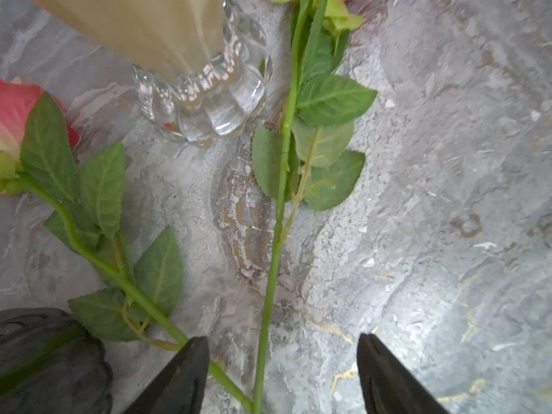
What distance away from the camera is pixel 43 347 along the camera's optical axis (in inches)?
4.91

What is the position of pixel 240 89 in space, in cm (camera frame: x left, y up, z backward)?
(2.0, 6.3, -13.5)

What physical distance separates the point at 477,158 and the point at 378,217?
0.227 ft

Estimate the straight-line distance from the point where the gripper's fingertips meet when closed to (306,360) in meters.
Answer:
0.06

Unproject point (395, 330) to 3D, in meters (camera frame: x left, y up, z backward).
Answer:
(-0.072, -0.069, -0.135)

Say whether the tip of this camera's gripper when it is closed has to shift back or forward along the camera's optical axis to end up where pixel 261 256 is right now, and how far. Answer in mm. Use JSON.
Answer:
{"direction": "forward", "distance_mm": 52}

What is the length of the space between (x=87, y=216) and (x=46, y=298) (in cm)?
6.8

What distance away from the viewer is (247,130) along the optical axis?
148 millimetres

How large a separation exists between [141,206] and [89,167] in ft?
0.13

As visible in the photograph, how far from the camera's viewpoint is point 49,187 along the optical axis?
0.14m

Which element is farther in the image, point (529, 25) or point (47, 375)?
point (529, 25)

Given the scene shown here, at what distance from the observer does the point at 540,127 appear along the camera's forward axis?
0.14 m

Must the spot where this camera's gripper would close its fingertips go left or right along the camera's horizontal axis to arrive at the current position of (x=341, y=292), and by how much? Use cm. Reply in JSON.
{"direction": "right", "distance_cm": 3.7}

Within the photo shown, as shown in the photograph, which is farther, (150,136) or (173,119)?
(150,136)

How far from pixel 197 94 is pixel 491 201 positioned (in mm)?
177

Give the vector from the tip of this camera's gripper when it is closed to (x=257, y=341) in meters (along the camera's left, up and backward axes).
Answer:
(0.014, -0.025, -0.048)

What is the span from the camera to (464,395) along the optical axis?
0.13m

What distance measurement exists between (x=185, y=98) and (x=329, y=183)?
0.09 meters

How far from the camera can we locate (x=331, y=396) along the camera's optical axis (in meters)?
0.14

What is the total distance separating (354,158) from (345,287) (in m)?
0.07

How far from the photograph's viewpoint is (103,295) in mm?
149

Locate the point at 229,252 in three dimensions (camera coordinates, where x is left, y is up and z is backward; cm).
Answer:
(2.9, -2.7, -14.8)

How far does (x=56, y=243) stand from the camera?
15.9 centimetres

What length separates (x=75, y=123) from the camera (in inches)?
6.49
